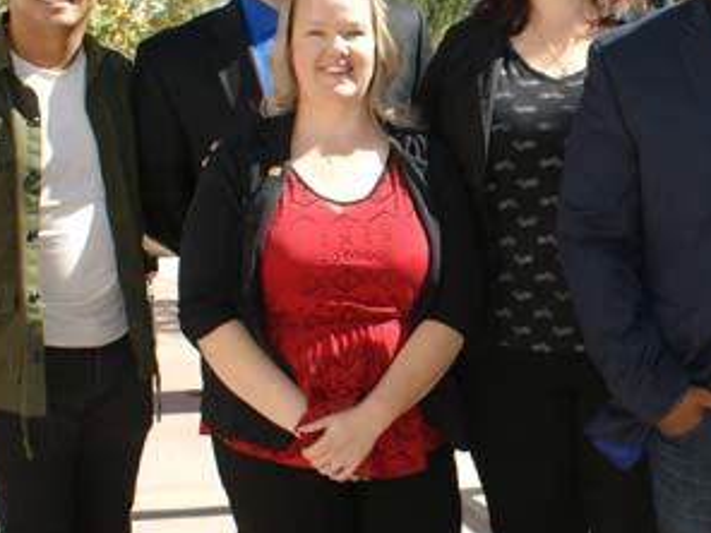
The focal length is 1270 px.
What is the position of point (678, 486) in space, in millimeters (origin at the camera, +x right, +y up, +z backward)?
(706, -481, -2755)

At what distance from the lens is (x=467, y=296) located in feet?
9.55

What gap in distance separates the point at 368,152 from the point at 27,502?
126cm

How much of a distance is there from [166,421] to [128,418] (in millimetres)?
4360

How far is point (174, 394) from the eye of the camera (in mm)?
8454

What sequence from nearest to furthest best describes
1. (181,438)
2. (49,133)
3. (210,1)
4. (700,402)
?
1. (700,402)
2. (49,133)
3. (181,438)
4. (210,1)

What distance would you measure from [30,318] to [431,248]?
1.06 meters

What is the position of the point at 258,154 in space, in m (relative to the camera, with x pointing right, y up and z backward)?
(-0.22, 0.26, -2.96)

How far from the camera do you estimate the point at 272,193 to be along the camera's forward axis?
289 centimetres

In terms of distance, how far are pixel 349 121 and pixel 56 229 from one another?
33.8 inches

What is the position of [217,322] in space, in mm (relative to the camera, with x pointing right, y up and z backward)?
(-300, -122, -2891)

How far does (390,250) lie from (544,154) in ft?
1.53

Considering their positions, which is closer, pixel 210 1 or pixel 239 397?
pixel 239 397

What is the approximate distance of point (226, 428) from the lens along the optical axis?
2939 millimetres

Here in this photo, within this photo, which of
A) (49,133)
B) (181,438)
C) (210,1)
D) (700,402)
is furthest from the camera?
(210,1)

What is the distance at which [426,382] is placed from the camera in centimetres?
289

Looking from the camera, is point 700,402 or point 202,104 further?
point 202,104

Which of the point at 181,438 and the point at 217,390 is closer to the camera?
the point at 217,390

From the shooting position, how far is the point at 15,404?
3.30 m

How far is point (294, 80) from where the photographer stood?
307cm

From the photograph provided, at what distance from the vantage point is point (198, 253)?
9.57 feet

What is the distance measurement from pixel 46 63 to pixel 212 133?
466mm

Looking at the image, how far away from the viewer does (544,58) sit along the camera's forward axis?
3122mm
